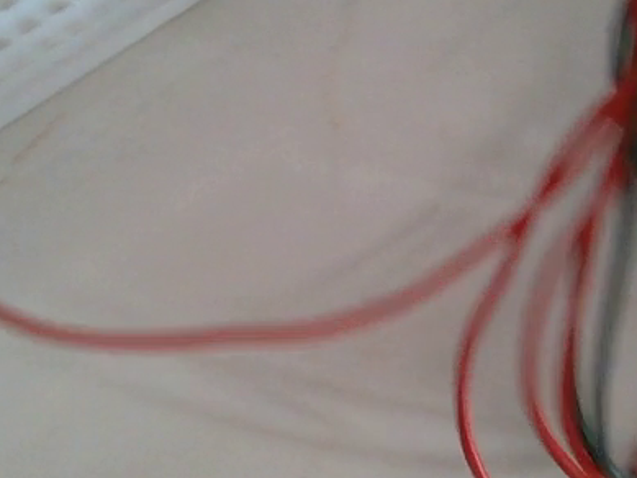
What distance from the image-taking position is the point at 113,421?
0.21 meters

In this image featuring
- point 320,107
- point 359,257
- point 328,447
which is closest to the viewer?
point 328,447

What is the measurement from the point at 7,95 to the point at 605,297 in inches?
8.32

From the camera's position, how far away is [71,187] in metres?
0.24

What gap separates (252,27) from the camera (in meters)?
0.26

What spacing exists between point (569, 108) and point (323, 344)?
0.381 feet

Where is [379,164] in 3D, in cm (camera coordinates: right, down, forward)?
(2.1, -2.5, 22.4)

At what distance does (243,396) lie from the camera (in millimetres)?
202

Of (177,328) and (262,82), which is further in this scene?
(262,82)

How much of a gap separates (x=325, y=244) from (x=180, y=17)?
113 mm

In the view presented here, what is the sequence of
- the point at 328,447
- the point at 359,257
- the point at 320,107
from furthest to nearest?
the point at 320,107, the point at 359,257, the point at 328,447

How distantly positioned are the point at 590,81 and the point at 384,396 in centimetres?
13.0

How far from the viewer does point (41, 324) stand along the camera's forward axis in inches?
8.83

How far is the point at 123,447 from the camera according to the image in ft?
0.67

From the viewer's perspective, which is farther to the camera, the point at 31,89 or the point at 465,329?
the point at 31,89

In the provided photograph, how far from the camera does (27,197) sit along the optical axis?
0.24m

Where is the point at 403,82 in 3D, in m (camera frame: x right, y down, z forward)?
(0.031, -0.056, 0.234)

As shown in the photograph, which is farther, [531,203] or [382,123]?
[382,123]

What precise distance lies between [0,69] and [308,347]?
134mm

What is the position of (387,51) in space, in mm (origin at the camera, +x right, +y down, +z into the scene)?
(25, -68, 241)

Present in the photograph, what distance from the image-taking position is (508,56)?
23.1 cm

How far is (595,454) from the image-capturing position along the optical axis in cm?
17.7

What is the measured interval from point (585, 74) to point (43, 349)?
0.684 feet
